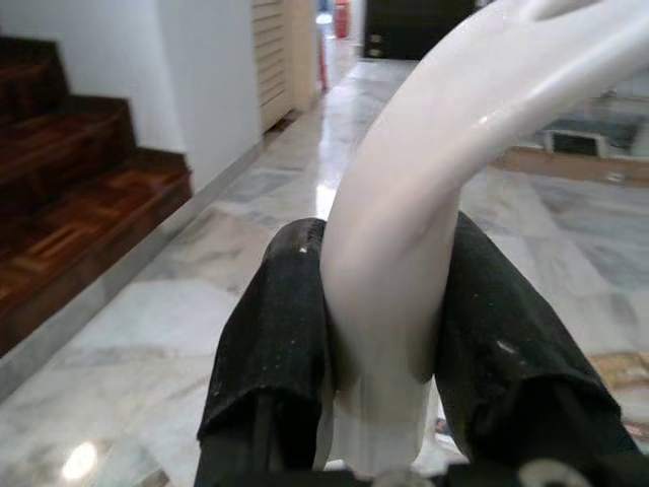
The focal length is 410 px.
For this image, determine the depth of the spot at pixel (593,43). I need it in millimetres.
72 millimetres
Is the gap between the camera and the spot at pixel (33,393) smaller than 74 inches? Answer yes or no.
yes
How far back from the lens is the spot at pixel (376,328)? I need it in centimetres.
6.3 centimetres
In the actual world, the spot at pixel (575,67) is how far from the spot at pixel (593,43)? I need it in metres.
0.004 metres
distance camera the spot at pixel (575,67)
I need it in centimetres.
7.4 centimetres
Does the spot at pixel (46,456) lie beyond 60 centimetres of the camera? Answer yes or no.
yes
